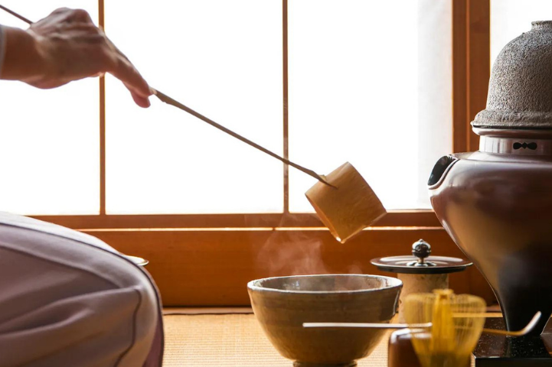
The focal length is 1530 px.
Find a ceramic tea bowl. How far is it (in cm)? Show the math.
Pixel: (324, 307)
Edge pixels: (257, 320), (393, 316)
Size in pixels = √((393 - 257)² + (320 - 316)²) = 136 px
Physical size ≈ 10.5 cm
Distance from the camera = focal length × physical size / size in pixels = 1530 × 10.5 / 136 = 118.1 cm
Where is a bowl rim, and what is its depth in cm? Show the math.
Pixel: (262, 289)
Edge pixels: (246, 284), (401, 283)
Size in pixels = √((401 - 246)² + (284 - 283)²) = 155 px
Physical size ≈ 12.2 cm
Distance from the camera = focal length × physical size / size in pixels = 1530 × 12.2 / 155 = 120.4 cm
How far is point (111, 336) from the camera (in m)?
1.102
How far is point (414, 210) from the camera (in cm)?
161.2
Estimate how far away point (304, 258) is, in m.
1.626
